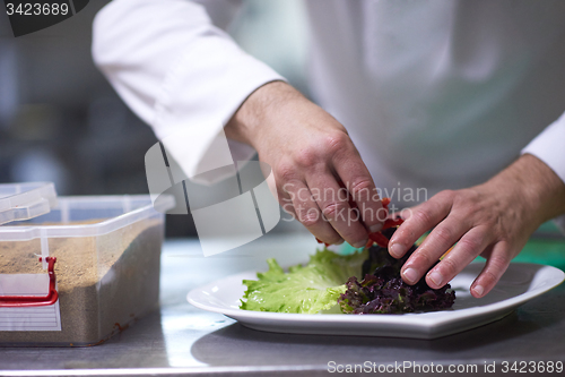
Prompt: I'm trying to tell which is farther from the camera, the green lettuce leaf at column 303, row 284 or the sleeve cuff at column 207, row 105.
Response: the sleeve cuff

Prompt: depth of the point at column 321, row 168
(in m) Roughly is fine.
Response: 0.41 metres

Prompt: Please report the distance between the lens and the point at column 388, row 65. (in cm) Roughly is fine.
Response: 64 centimetres

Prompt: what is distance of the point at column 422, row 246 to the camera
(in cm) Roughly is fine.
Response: 40 centimetres

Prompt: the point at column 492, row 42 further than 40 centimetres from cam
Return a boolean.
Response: true

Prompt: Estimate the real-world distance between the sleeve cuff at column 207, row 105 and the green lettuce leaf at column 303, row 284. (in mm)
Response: 191 millimetres

